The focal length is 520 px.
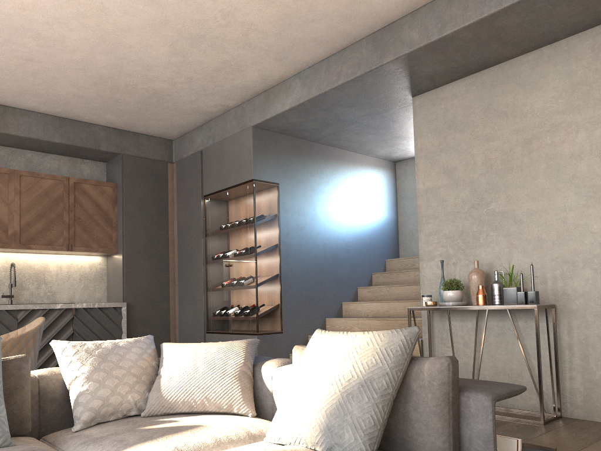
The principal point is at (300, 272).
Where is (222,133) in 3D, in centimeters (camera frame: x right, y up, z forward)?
(-89, 158, 588)

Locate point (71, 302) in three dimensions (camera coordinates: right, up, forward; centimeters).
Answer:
(-276, -35, 625)

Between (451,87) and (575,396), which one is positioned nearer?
(575,396)

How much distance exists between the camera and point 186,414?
7.78 feet

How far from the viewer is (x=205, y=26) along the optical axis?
4048mm

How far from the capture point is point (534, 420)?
3689mm

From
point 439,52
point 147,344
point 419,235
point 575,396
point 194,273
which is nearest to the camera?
point 147,344

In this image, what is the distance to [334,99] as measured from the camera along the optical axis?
4806 mm

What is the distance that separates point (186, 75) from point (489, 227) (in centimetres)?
308

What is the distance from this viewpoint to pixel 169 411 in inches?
92.1

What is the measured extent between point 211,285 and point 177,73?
2328mm

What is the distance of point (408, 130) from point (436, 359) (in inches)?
178

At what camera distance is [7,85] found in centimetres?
499

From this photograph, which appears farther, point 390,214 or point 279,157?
point 390,214

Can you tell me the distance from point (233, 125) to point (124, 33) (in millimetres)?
1759

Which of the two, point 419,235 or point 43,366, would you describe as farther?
point 43,366

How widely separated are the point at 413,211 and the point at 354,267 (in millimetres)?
1200

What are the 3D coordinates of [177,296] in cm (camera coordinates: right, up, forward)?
(-156, -30, 656)

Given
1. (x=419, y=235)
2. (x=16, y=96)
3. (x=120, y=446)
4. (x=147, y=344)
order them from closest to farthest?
(x=120, y=446)
(x=147, y=344)
(x=419, y=235)
(x=16, y=96)

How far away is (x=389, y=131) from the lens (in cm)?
576

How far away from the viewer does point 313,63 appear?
4.73 metres

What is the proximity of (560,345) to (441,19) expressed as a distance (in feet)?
8.23

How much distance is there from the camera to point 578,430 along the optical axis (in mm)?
3378
